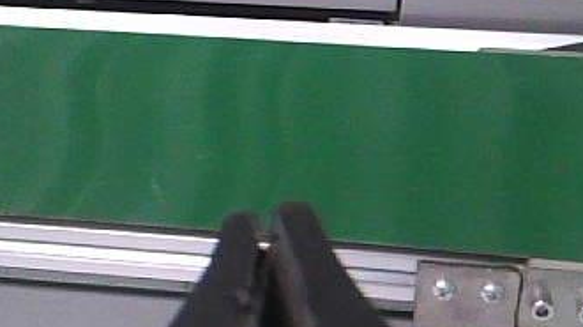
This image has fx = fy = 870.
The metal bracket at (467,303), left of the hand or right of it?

right

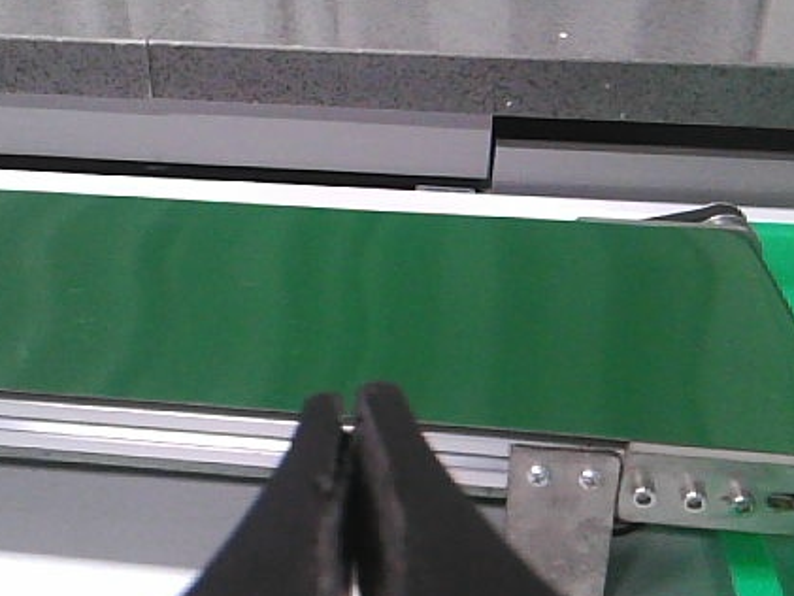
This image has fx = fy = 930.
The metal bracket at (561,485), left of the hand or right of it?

right

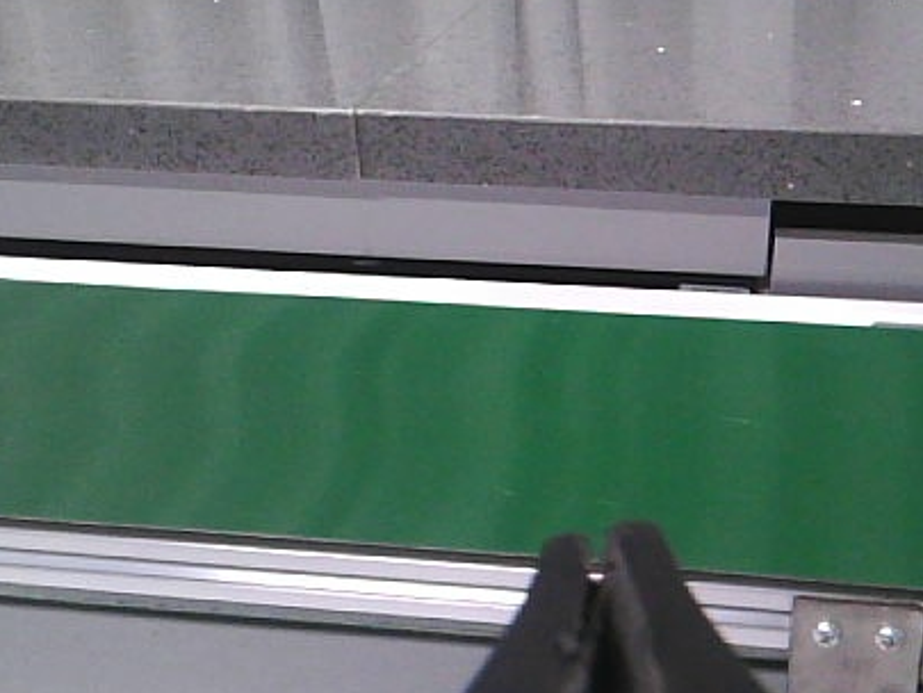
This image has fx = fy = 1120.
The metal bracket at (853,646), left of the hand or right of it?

right

